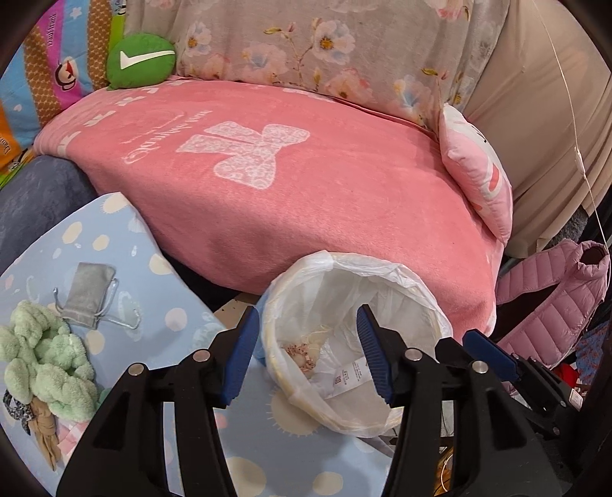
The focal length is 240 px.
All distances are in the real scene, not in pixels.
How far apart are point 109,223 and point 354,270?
0.41 m

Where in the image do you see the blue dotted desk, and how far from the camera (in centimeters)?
(161,268), 27.9 centimeters

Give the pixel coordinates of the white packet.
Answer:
(350, 379)

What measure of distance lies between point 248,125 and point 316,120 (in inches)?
7.98

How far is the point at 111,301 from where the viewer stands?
0.23 m

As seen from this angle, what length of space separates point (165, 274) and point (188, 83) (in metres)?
0.90

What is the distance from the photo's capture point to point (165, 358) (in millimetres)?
210

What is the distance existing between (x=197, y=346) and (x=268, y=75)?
37.86 inches

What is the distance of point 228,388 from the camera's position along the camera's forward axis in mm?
70

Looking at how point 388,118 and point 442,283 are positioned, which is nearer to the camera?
point 442,283

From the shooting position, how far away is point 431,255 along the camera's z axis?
357mm

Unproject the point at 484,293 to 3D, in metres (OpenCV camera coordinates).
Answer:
(0.328, 0.084, 0.340)

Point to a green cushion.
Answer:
[140, 59]

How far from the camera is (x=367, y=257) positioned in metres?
0.34

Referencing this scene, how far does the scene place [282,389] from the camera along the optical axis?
0.706ft

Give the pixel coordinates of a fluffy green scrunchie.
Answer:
(46, 356)

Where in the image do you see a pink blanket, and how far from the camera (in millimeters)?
(306,184), 397 millimeters

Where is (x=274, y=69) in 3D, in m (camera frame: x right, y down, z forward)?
(-0.129, -0.701, 0.725)

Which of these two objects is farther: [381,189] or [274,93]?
[274,93]

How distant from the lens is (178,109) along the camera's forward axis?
52.0 cm

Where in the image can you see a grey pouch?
[90,293]

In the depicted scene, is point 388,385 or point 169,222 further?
point 169,222

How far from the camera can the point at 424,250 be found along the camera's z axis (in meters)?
0.36
